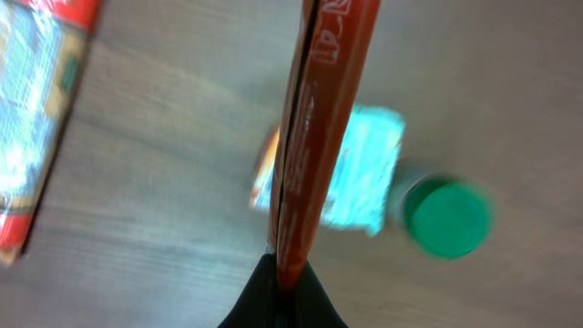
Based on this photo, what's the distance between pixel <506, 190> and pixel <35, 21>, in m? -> 0.461 meters
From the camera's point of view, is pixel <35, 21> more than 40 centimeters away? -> no
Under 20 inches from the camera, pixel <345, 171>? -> yes
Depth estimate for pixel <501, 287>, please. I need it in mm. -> 341 millimeters
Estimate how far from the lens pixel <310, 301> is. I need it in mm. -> 64 millimeters
